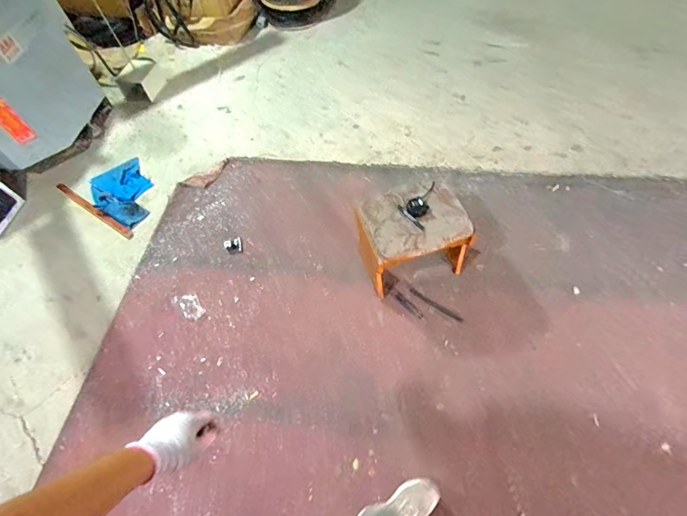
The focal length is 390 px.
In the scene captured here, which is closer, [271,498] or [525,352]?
[271,498]

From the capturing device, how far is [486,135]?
220.7 centimetres

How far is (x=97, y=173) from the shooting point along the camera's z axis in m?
2.319

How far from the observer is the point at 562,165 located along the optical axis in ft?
6.818

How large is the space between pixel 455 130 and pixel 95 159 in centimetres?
221.3

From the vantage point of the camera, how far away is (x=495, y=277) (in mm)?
1740

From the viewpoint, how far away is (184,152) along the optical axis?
91.33 inches

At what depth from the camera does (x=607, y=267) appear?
175.6cm

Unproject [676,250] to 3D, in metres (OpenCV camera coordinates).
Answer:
(1.533, -0.034, 1.801)

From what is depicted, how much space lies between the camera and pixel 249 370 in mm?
1588

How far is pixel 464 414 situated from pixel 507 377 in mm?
228

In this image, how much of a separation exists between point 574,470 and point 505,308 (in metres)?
0.620

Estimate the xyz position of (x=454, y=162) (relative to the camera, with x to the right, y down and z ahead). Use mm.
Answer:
(597, -518, 2095)

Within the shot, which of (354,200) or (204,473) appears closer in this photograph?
(204,473)

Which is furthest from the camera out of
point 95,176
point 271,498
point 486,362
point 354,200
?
point 95,176

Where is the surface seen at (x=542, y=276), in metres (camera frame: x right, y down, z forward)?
(0.889, 0.083, 1.743)

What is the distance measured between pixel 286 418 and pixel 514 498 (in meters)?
0.846

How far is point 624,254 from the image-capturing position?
1.788 metres

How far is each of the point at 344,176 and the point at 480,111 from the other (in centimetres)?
96.7

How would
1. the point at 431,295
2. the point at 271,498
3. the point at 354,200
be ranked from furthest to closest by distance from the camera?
the point at 354,200 > the point at 431,295 > the point at 271,498

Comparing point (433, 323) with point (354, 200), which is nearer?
point (433, 323)

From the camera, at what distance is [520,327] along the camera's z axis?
1.646 metres

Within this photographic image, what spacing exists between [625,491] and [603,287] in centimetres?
79.3
